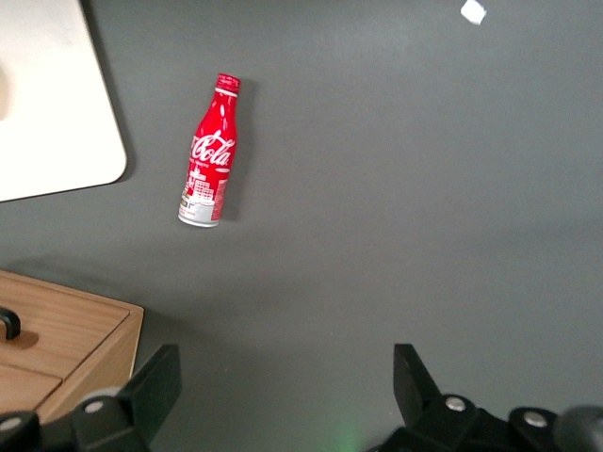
width (the coke bottle): 5.1 cm
the coke bottle tip-to-tip length: 18.5 cm
the coke bottle z-depth: 42.9 cm
